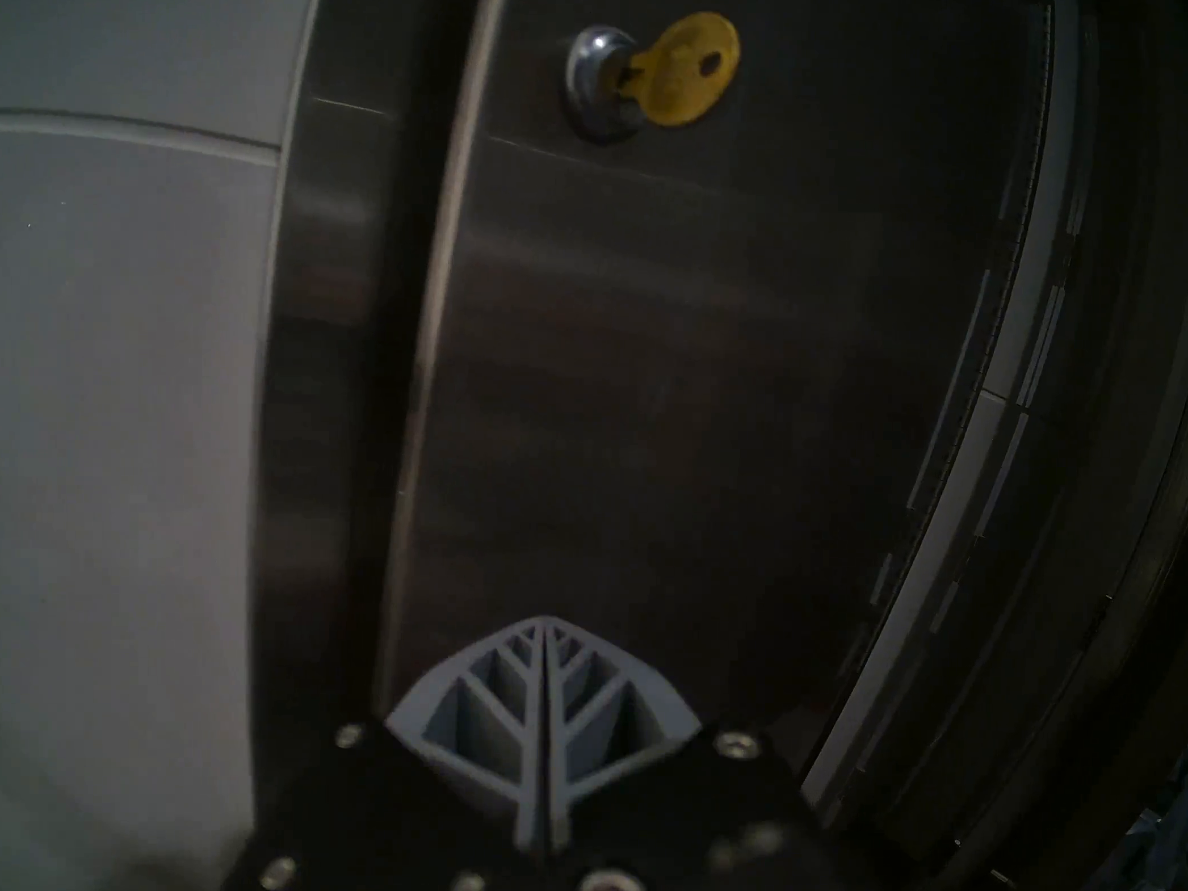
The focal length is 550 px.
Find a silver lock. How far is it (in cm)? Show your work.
Position in the image: (596, 84)
Edges: (598, 24), (604, 142)
Apparent span = √((604 − 598)² + (142 − 24)²) = 118 px
True span ≈ 2.8 cm
Depth = focal length × true span / apparent span = 550 × 2.8 / 118 = 13.1 cm
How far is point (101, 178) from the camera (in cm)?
8.5
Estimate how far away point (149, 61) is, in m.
0.081
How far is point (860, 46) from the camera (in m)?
0.166
